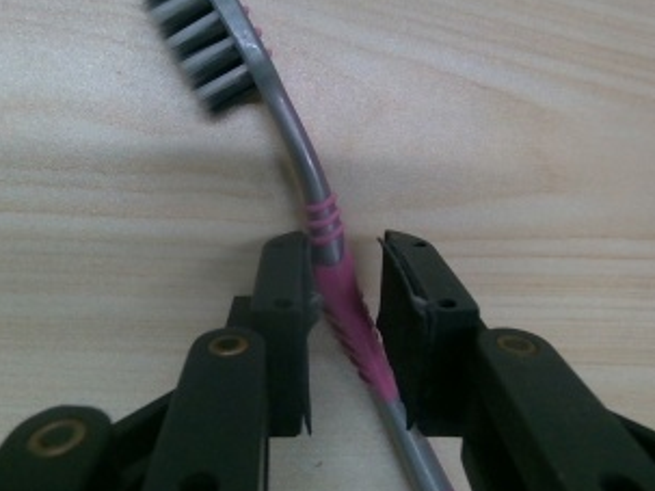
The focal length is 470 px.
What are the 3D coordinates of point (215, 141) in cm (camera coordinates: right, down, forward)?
(-2.5, -2.3, 10.4)

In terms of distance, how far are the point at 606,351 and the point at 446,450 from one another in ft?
0.187

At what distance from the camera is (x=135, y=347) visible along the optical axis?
10.8cm

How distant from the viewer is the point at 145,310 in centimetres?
10.7

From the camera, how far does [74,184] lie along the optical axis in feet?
0.322

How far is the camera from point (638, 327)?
145 mm

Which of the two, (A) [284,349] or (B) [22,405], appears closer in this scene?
(A) [284,349]

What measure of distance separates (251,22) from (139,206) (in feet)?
0.156

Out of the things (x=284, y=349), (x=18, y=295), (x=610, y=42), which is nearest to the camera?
(x=284, y=349)

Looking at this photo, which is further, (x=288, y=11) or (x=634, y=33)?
(x=634, y=33)

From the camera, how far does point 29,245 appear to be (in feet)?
0.321

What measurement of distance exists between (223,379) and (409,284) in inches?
1.46

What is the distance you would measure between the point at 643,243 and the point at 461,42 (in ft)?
0.262

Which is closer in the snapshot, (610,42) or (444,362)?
(444,362)

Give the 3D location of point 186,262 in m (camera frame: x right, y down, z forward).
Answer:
(-0.033, 0.004, 0.107)

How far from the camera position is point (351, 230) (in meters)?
0.116

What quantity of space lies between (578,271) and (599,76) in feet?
0.172

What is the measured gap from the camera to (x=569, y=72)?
0.124m

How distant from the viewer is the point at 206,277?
0.109 m

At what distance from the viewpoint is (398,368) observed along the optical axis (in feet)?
0.288

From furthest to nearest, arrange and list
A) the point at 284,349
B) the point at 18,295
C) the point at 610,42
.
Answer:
the point at 610,42 > the point at 18,295 > the point at 284,349

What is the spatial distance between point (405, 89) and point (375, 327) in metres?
0.057

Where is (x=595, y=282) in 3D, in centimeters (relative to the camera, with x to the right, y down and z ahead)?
(7.6, 1.0, 13.8)
